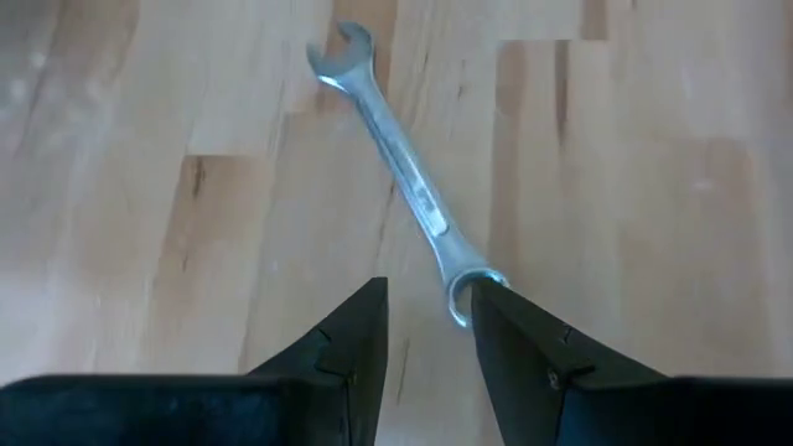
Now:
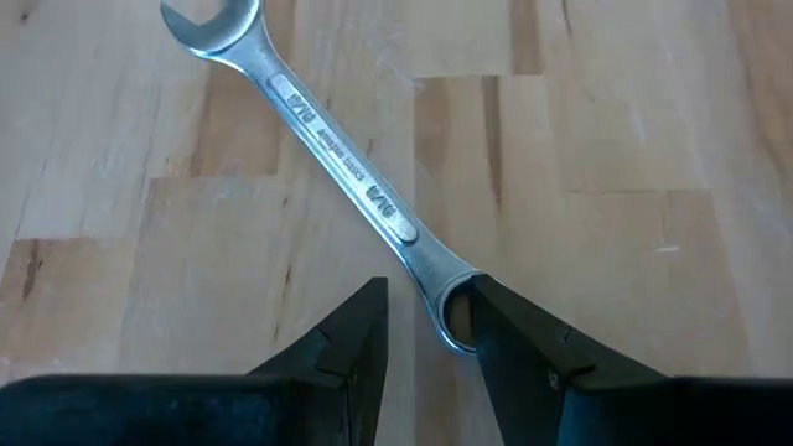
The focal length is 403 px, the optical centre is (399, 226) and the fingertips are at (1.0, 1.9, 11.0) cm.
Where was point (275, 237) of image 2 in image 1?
[374, 189]
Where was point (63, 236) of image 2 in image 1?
[221, 152]
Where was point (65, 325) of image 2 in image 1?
[221, 229]
